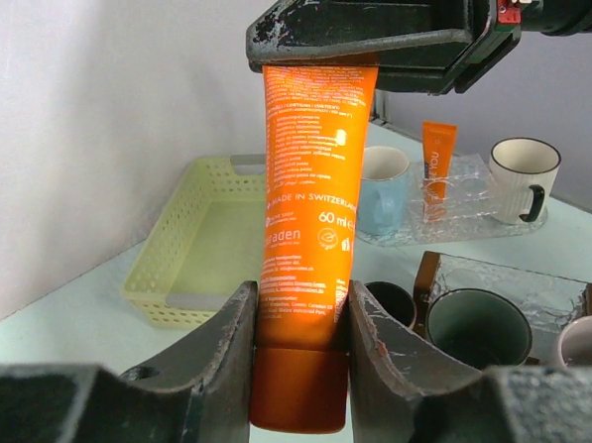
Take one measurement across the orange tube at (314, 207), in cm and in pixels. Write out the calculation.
True span ~ 12.2 cm
Edges: (306, 432), (320, 67)
Apparent span = sqrt((320 - 306)**2 + (432 - 67)**2) = 365 px
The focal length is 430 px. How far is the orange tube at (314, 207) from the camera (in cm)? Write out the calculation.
Depth = focal length * true span / apparent span = 430 * 12.2 / 365 = 14.4 cm
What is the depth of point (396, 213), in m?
0.593
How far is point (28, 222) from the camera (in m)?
0.581
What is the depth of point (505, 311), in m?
0.397
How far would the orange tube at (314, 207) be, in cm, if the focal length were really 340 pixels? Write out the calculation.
Depth = focal length * true span / apparent span = 340 * 12.2 / 365 = 11.4 cm
